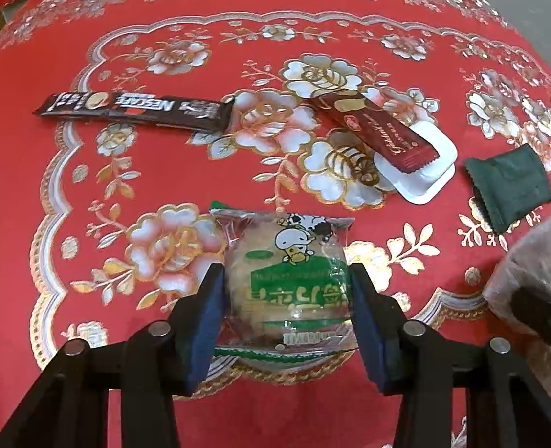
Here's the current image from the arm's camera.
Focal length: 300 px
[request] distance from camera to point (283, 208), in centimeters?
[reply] 15.1cm
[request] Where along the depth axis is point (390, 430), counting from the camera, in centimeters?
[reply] 11.0cm
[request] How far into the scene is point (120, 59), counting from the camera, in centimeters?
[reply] 19.0cm
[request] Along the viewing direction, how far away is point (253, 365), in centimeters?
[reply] 12.0cm
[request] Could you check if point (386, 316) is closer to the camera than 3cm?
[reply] no
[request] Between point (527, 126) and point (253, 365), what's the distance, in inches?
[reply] 11.9in
